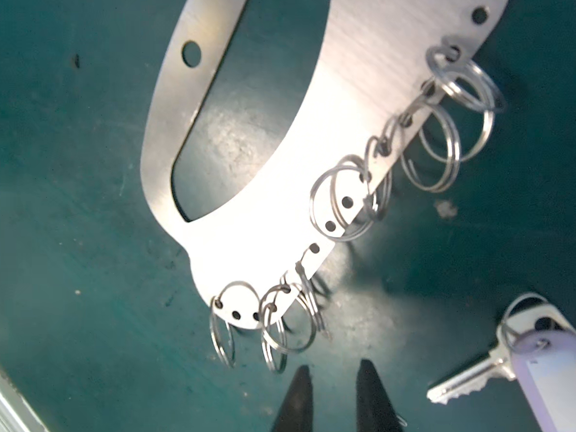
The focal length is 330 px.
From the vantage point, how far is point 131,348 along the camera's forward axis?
0.557 feet

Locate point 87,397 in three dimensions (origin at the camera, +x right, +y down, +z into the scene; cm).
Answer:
(-10.6, 9.0, 19.6)

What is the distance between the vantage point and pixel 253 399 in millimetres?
150

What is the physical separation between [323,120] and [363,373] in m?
0.071

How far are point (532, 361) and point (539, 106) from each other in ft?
0.240

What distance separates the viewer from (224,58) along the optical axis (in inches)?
4.24

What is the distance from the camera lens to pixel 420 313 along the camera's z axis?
0.355ft

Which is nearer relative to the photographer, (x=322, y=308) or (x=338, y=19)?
(x=338, y=19)

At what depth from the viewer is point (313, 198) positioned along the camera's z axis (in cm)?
10.9

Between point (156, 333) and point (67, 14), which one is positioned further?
point (156, 333)

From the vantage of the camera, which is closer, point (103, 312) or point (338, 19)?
point (338, 19)

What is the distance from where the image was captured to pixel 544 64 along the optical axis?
7.5cm

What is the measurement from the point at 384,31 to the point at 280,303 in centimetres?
9.4

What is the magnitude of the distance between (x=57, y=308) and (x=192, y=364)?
0.258 feet

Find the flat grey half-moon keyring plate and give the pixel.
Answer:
[390,28]

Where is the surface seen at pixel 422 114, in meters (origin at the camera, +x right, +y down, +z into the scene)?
(0.039, -0.028, 0.088)

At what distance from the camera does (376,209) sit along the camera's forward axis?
103 mm

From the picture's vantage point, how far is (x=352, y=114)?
96mm
